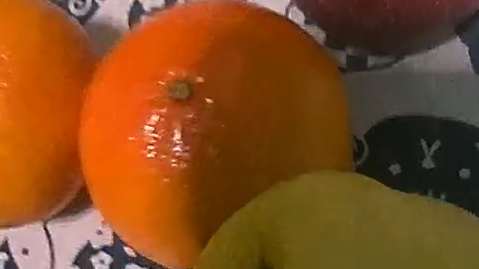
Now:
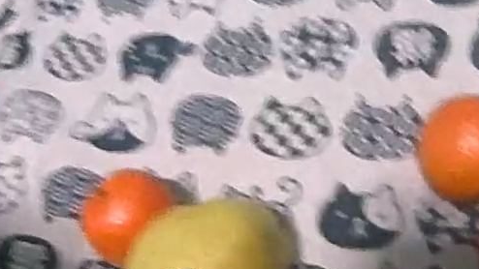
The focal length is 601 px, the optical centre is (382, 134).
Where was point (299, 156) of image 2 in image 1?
out of view
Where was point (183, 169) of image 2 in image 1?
out of view
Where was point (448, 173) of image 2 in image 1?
out of view
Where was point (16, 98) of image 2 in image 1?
out of view
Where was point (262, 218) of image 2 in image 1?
out of view
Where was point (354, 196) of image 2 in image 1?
out of view
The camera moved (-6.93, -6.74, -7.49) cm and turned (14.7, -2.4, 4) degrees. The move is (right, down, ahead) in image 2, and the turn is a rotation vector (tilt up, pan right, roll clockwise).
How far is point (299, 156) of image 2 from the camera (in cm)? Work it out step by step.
Same point in image 1: out of view, so can't triangulate
Depth by eye ≈ 30.4 cm
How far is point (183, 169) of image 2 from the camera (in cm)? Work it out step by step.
Same point in image 1: out of view, so can't triangulate
Depth by eye ≈ 30.5 cm
